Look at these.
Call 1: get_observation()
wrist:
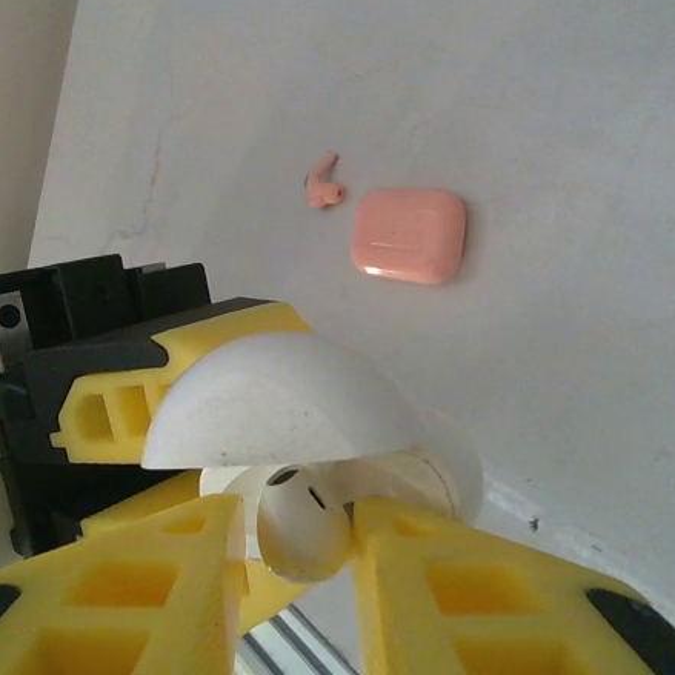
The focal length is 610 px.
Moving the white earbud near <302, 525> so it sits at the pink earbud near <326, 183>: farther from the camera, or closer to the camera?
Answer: Farther
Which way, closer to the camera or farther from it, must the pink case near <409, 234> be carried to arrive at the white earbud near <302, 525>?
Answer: Closer
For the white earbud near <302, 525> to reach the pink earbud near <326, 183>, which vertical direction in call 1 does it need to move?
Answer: Up
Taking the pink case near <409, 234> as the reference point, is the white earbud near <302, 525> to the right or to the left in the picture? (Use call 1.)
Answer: Left
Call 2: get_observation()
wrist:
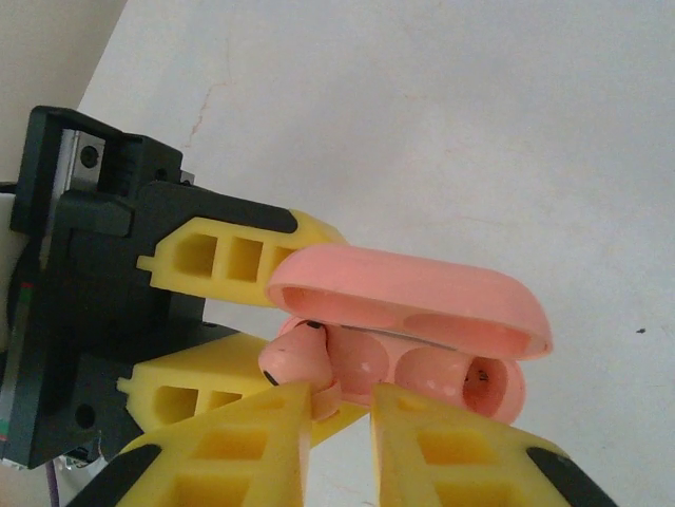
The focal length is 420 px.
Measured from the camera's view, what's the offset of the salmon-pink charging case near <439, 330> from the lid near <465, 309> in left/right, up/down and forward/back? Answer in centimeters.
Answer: 0.1 cm to the left, 0.7 cm down, 1.5 cm forward
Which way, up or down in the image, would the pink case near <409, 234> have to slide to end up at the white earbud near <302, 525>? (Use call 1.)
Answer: Down
